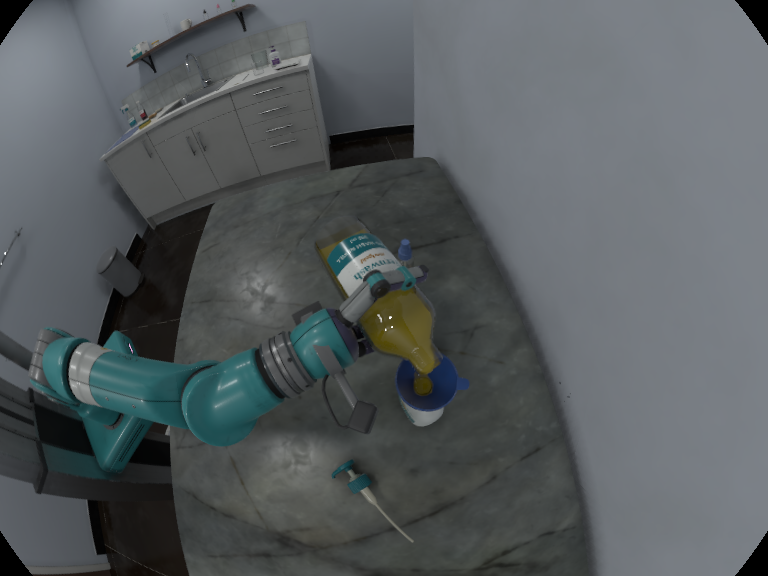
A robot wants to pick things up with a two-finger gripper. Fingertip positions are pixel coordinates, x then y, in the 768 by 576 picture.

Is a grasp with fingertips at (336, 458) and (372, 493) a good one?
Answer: Yes

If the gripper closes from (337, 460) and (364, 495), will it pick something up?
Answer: Yes

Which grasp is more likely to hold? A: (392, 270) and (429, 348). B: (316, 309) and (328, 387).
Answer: B

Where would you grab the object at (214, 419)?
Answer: [[298, 315], [337, 389]]

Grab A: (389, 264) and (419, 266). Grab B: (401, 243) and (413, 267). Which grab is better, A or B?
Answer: B

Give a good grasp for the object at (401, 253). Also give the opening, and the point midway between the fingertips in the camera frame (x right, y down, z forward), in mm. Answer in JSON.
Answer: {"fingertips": [[392, 255], [417, 255]], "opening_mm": 41, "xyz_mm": [35, -54, 451]}

